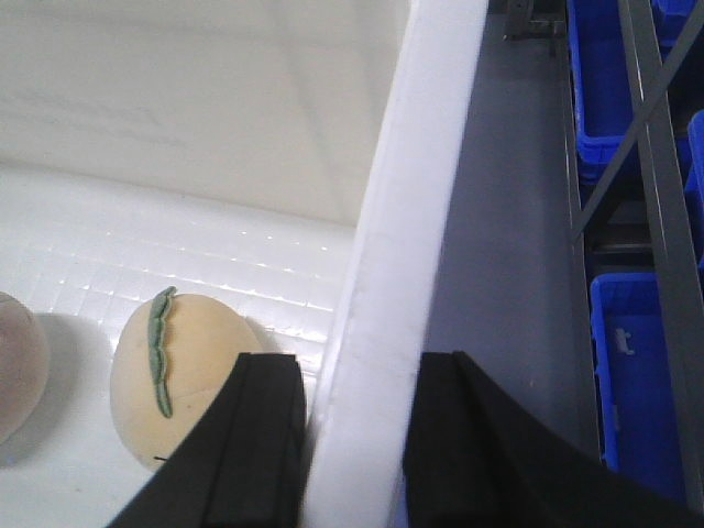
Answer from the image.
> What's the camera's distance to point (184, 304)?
26 centimeters
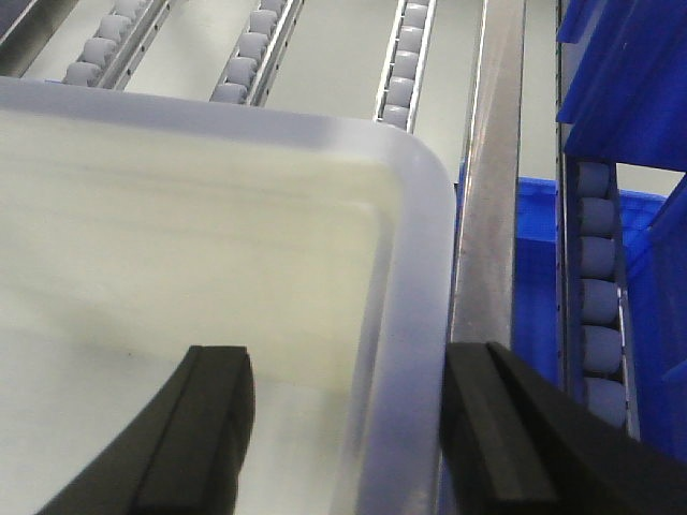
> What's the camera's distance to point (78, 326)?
32 centimeters
